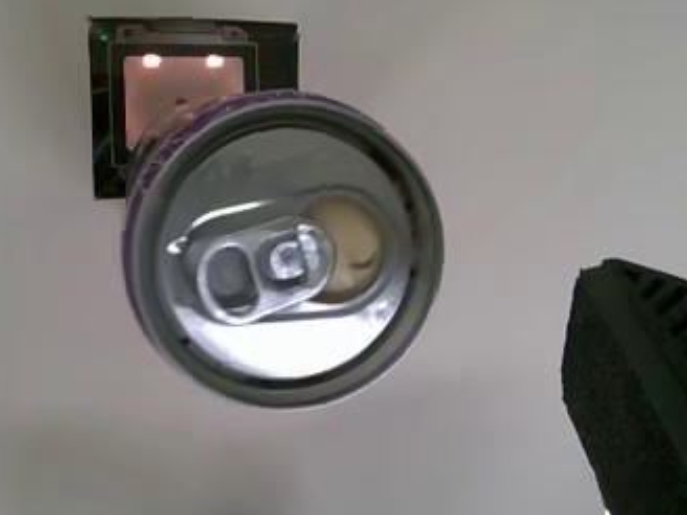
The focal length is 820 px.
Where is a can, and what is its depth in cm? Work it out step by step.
Pixel: (281, 241)
Endpoints: (124, 249), (442, 249)
Size in the image = 442 - 124 = 318 px
Real size: about 5.6 cm
Depth = focal length * real size / size in the image = 820 * 5.6 / 318 = 14.4 cm
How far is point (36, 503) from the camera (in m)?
0.29
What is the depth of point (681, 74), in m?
0.33
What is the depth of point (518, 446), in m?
0.33
